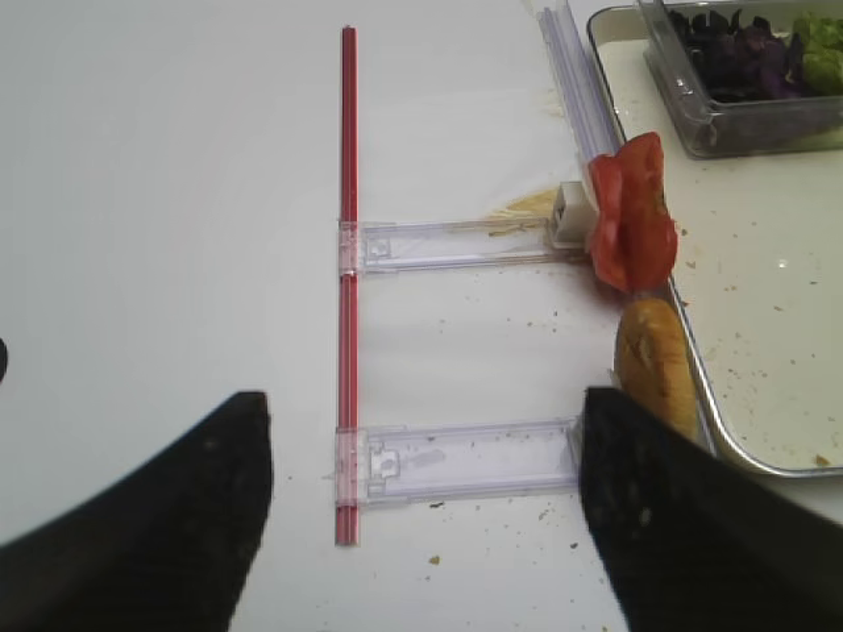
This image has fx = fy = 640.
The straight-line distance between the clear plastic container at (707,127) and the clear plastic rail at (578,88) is 0.10 m.
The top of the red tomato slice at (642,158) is 0.07 m above the work surface.
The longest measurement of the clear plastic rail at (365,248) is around 0.15 m.
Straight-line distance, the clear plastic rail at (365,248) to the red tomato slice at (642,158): 0.17 m.
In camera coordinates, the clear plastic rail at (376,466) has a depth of 0.33 m.
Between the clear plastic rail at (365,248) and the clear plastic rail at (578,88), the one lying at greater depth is the clear plastic rail at (578,88).
